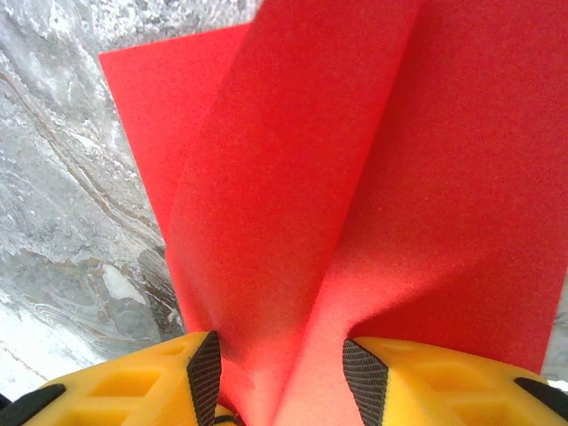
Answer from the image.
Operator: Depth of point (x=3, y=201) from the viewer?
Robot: 14.6 cm
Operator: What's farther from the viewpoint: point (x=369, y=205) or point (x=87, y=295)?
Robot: Point (x=87, y=295)
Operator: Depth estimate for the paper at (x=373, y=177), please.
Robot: 6.5 cm
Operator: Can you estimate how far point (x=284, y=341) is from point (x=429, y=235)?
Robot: 5.1 cm
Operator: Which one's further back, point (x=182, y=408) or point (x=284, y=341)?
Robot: Point (x=284, y=341)
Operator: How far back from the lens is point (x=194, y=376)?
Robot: 7.2 cm
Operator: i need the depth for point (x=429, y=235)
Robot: 6.5 cm
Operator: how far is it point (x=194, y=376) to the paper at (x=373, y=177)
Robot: 5.5 cm
